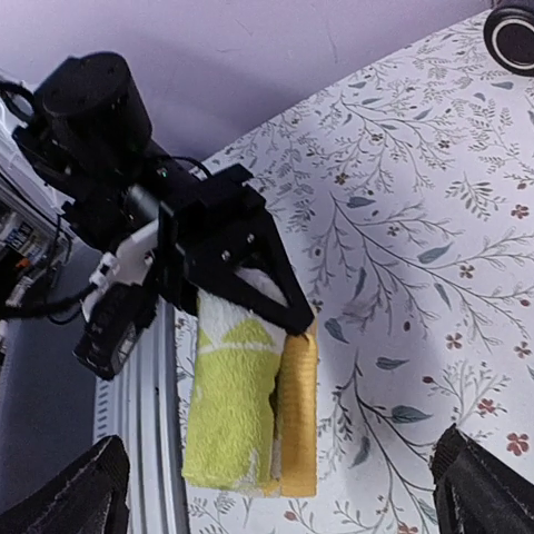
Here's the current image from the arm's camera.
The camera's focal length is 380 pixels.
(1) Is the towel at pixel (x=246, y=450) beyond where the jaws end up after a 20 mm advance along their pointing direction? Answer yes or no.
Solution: yes
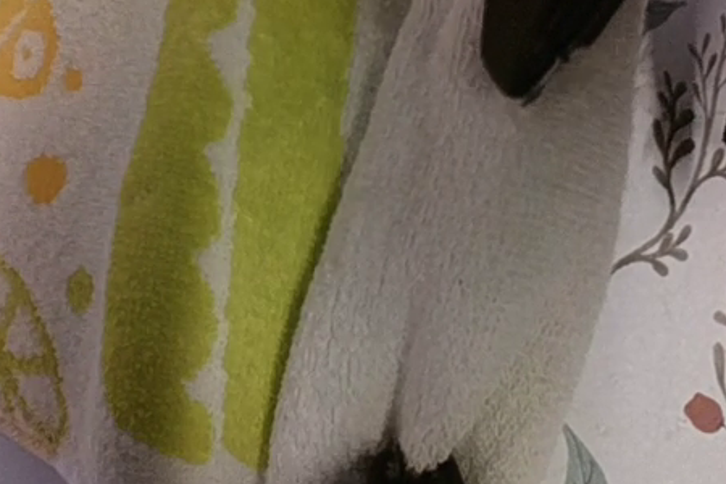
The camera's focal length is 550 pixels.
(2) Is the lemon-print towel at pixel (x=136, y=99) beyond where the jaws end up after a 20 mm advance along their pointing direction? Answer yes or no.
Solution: yes
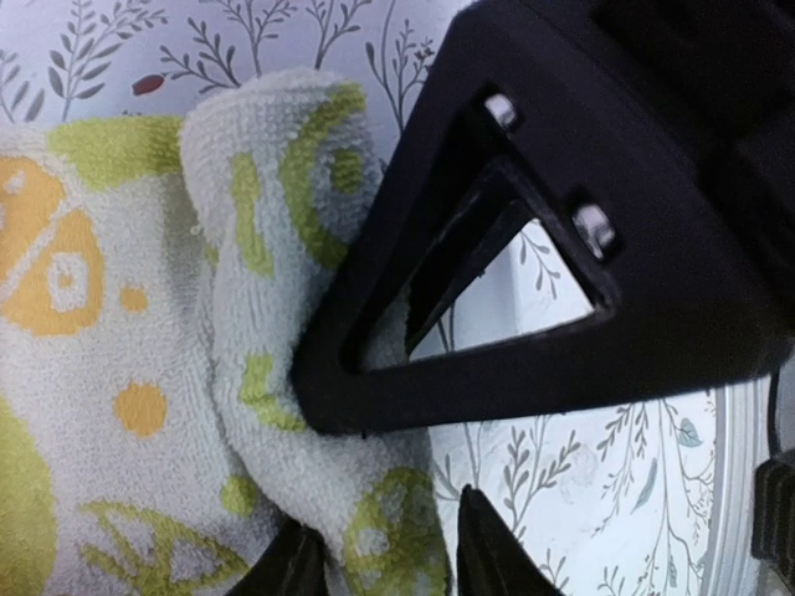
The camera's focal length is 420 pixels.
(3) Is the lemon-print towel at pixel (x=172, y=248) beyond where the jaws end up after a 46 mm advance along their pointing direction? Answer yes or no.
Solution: no
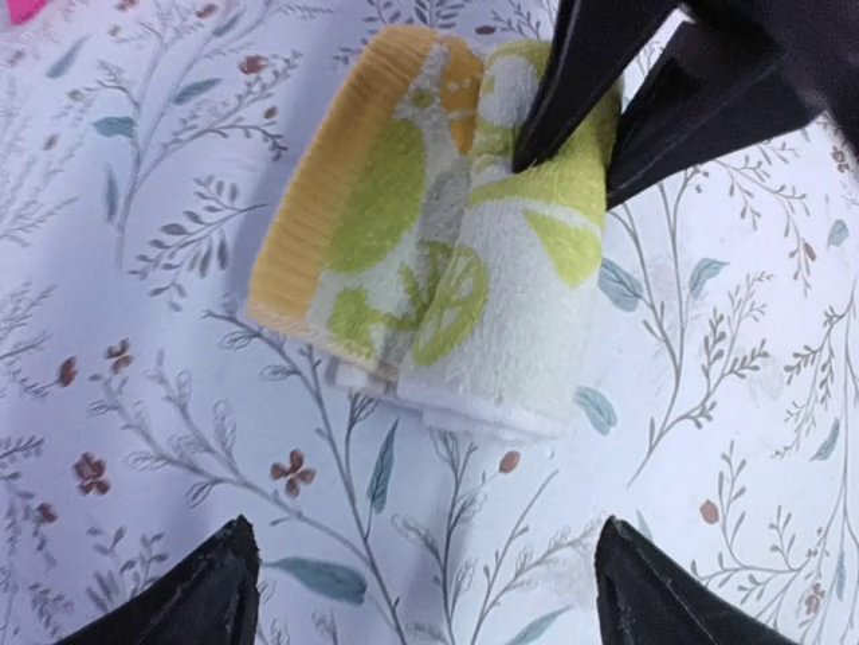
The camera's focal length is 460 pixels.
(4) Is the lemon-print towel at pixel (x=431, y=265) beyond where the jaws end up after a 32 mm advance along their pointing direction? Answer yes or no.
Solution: yes
